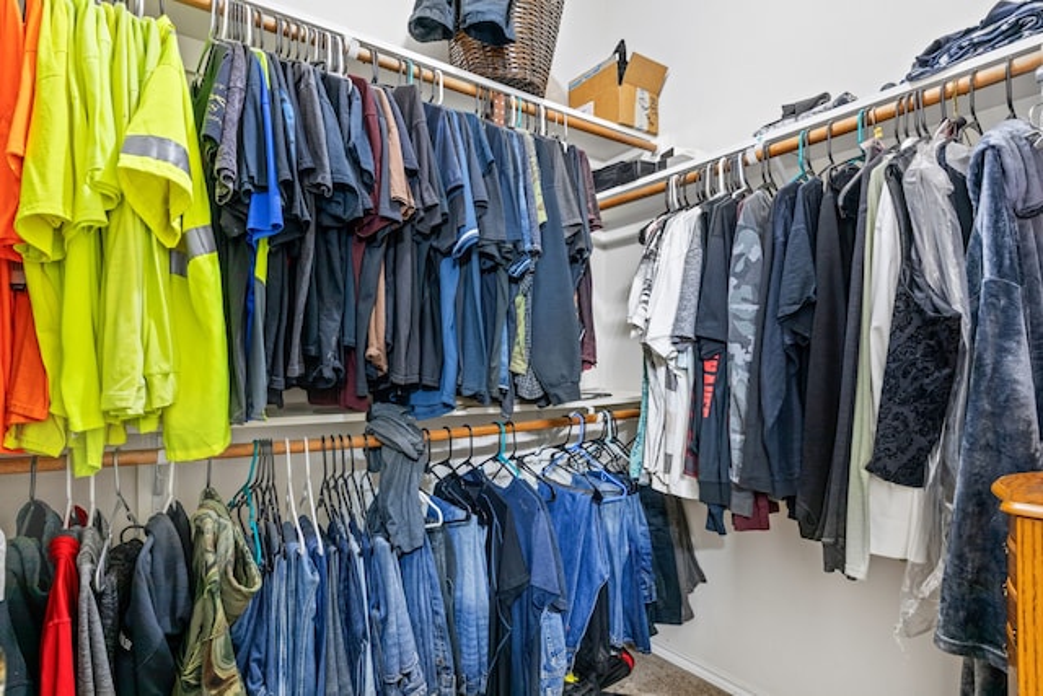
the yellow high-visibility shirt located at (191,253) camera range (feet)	4.2
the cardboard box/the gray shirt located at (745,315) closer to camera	gray shirt
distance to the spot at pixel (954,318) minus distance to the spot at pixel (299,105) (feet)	-0.7
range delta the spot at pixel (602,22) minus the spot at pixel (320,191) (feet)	3.8
